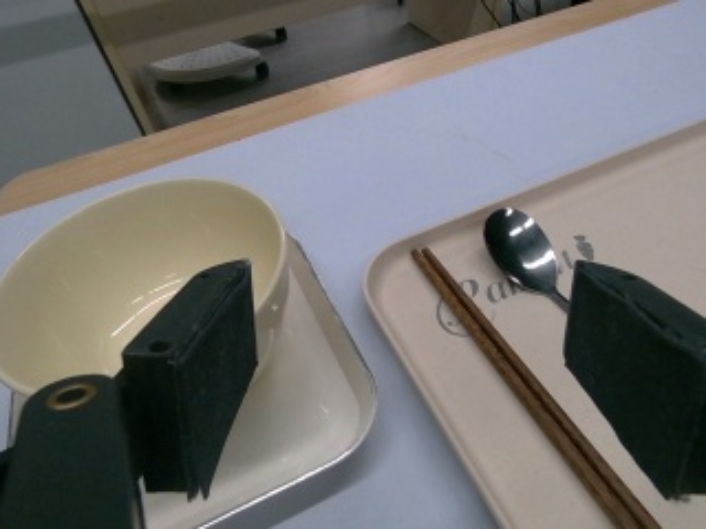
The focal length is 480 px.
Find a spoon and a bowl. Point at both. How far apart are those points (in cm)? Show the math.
Spoon: pixel (519, 247), depth ≈ 25.2 cm
Bowl: pixel (89, 283), depth ≈ 23.0 cm
Difference across the image ≈ 21.6 cm
Depth difference = 25.2 - 23.0 = 2.2 cm
Straight-line distance = √(difference across the image² + depth difference²) = √(21.6² + 2.2²) = 21.7 cm
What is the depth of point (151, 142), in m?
0.43
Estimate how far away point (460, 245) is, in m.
0.28
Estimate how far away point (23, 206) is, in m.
0.39
